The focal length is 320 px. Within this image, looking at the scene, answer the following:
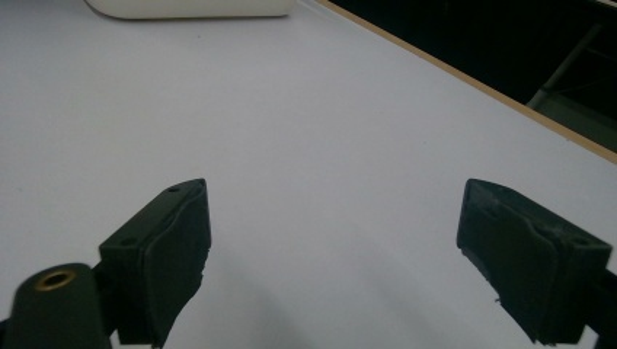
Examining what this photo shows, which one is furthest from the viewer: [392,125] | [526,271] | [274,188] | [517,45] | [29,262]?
[517,45]

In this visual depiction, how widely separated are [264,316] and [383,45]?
397 mm

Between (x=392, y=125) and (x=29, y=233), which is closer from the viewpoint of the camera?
(x=29, y=233)

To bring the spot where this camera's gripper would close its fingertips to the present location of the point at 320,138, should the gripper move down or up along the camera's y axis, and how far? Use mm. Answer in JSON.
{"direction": "up", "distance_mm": 33}

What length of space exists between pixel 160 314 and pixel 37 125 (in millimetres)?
184

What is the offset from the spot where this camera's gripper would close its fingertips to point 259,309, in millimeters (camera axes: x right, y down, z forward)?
(-30, 52, 25)

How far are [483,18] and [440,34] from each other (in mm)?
192

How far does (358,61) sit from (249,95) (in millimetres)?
164

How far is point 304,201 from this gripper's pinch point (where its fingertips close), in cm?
7.8

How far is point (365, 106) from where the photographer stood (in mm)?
292

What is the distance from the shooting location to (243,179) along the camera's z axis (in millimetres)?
191

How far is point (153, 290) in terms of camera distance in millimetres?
64

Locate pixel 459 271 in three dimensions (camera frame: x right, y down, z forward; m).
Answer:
(0.085, 0.054, 0.176)

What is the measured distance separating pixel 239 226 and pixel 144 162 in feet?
0.23

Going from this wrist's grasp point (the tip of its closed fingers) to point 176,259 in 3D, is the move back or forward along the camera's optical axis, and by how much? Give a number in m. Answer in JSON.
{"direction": "back", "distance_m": 0.038}

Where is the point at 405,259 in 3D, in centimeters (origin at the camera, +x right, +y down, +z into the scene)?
(5.4, 4.7, 17.4)

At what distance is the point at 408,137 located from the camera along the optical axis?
0.27 metres

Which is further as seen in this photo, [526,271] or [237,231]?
[237,231]

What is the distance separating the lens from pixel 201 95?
0.805 feet

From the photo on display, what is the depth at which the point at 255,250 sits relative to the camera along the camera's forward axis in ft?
0.52

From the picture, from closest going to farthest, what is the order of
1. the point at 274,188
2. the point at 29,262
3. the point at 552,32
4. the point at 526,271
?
the point at 526,271
the point at 29,262
the point at 274,188
the point at 552,32

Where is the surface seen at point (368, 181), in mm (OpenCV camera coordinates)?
(41, 5, 216)

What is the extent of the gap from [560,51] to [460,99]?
1326 millimetres

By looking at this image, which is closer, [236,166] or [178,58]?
[236,166]

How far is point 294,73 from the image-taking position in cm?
31.0

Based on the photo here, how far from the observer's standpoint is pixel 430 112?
313mm

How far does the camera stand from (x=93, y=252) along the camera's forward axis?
139mm
